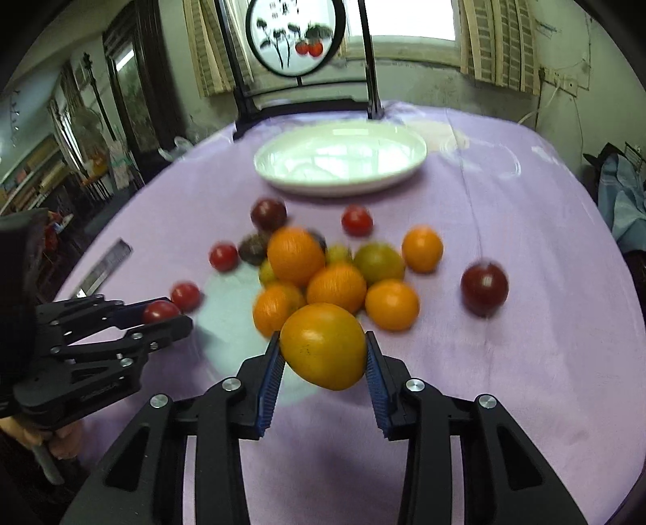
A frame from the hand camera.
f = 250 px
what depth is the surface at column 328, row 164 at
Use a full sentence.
The distance from the camera to the surface at column 328, row 164 is 14 inches.
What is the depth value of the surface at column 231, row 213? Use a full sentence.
The camera is separated from the surface at column 231, row 213 by 12 inches.
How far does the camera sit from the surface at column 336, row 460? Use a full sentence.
The estimated depth of the surface at column 336, row 460 from the camera is 5 inches.
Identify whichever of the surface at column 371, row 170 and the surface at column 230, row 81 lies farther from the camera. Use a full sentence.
Of the surface at column 371, row 170 and the surface at column 230, row 81, the one farther from the camera is the surface at column 230, row 81.
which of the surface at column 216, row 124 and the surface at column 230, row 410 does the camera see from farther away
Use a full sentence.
Between the surface at column 216, row 124 and the surface at column 230, row 410, the more distant from the lens is the surface at column 216, row 124.
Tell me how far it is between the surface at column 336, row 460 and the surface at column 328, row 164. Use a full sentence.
The direct distance between the surface at column 336, row 460 and the surface at column 328, row 164 works out to 14 inches.
